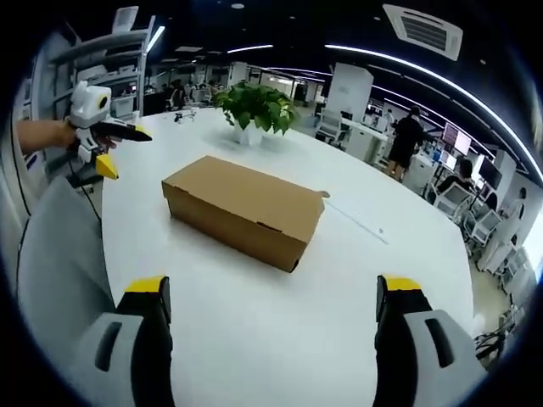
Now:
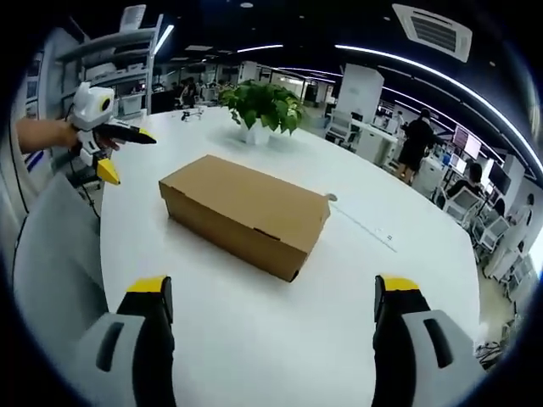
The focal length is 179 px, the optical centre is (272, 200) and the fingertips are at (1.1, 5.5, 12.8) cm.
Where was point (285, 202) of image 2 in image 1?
[283, 198]
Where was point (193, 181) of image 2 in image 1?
[195, 181]
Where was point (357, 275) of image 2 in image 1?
[353, 267]
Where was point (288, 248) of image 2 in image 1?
[289, 240]
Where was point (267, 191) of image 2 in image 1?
[266, 188]
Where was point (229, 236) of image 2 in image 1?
[232, 231]
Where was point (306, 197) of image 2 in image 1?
[302, 193]
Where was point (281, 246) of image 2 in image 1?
[283, 238]
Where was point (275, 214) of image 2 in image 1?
[275, 209]
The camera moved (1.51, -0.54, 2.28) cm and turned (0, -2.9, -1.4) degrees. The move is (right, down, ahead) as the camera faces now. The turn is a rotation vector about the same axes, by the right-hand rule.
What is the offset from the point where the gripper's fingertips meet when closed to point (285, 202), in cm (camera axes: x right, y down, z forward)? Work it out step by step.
Same point in image 1: (283, 198)
Lens distortion: small
Without the rotation = (283, 198) rotated by (0, 2.9, 1.4) degrees = (292, 198)
Parallax in x = 292 - 285 = 7 px, too small to triangulate
Depth ≈ 30.2 cm
Right of the camera = (x - centre x) * depth / focal length = (285 - 272) * 30.2 / 179 = 2.2 cm
Down from the camera = (y - centre y) * depth / focal length = (202 - 200) * 30.2 / 179 = 0.3 cm
From the fingertips = (right, down, depth) - fingertips = (2.2, 0.3, 30.2) - (1.1, 5.5, 12.8) = (1.1, -5.2, 17.4) cm
Between the fingers? no
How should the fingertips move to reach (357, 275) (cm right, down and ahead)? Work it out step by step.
Same point in image 1: (353, 267)
Lens distortion: too large to triangulate
Depth ≈ 29.8 cm
Right of the camera ≈ 16.7 cm
Down from the camera ≈ 14.8 cm
From the fingertips = (right, down, depth) - fingertips = (16.7, 14.8, 29.8) - (1.1, 5.5, 12.8) = (15.6, 9.3, 17.0) cm
Between the fingers? no
